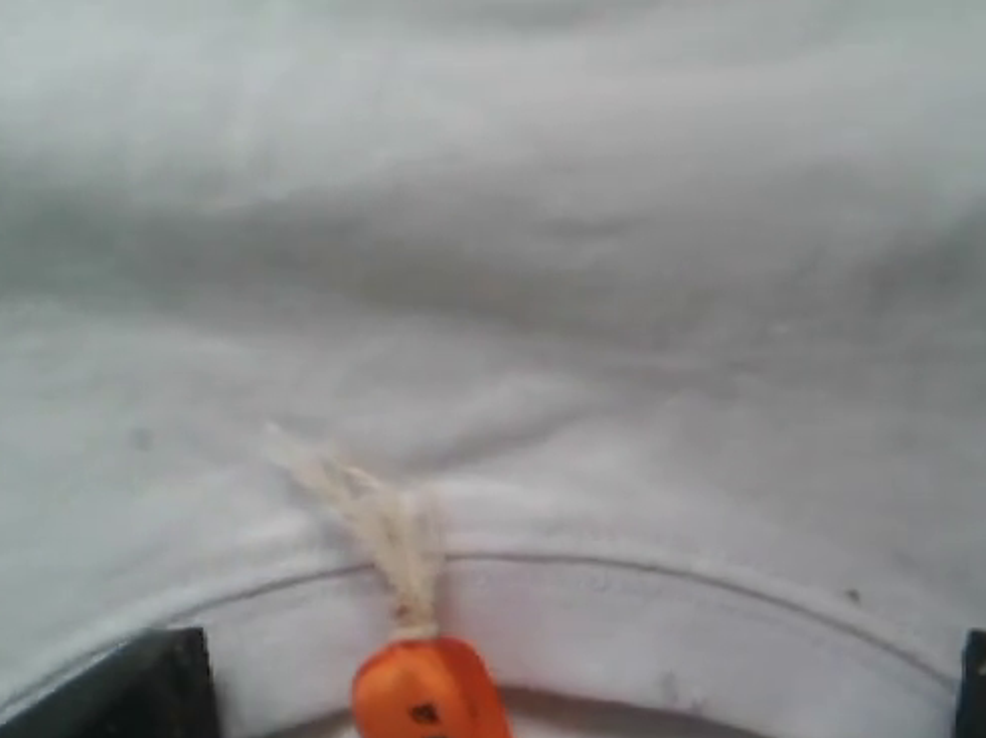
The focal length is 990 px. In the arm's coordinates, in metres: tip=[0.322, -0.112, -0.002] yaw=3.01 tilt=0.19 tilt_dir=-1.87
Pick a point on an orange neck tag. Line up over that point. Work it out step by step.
Orange neck tag: at (427, 702)
Where the gripper would land: (592, 676)
Gap right in the picture ≈ -0.020 m
Gap up in the picture ≈ 0.003 m
Picture right, in the arm's axes = (cos(yaw), sin(yaw)) = (cos(3.01), sin(3.01)) = (-0.991, 0.131)
Picture up, in the arm's axes = (-sin(yaw), cos(yaw)) = (-0.131, -0.991)
Move = gap right · picture right + gap up · picture up = -0.020 · (-0.991, 0.131) + 0.003 · (-0.131, -0.991) = (0.019, -0.006) m
Target = tip + move = (0.322, -0.112) + (0.019, -0.006) = (0.341, -0.118) m
Length of the move = √(0.019² + (-0.006)²) = 0.01992 m
Lined up before the move (within 0.02 m)? 0.01992 < 0.02, so yes
